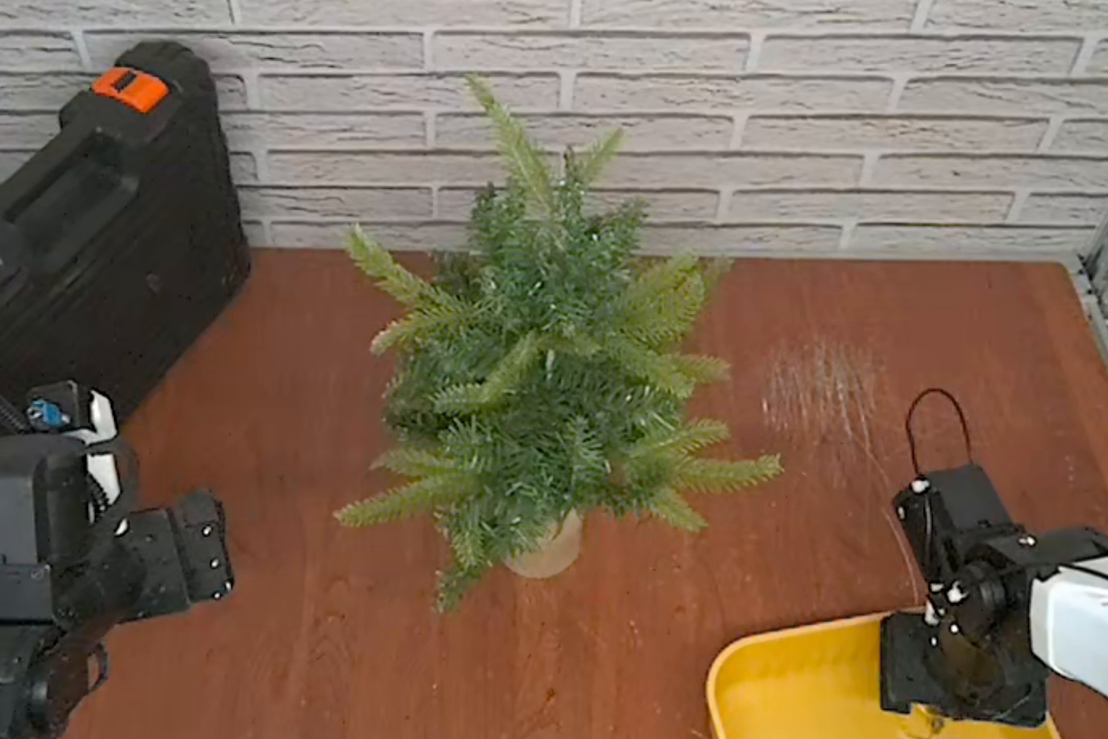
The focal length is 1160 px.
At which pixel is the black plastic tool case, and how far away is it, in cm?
(119, 238), 95.5 cm
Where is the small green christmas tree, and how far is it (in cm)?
(542, 380), 84.1 cm
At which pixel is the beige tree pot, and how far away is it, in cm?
(560, 545), 96.7 cm
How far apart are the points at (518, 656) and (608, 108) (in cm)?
53.2
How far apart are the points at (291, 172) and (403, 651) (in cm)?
51.8
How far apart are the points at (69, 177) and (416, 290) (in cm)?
32.7
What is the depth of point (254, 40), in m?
1.078
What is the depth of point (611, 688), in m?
0.932
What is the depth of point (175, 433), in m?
1.092
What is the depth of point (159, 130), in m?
0.961
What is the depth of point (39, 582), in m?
0.562
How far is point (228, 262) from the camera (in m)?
1.139
